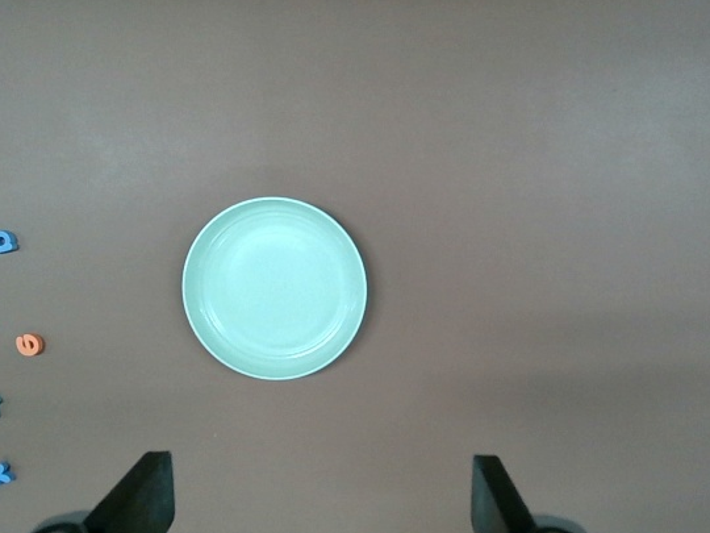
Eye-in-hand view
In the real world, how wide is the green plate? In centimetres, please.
20.1

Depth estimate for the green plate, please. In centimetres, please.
56.7

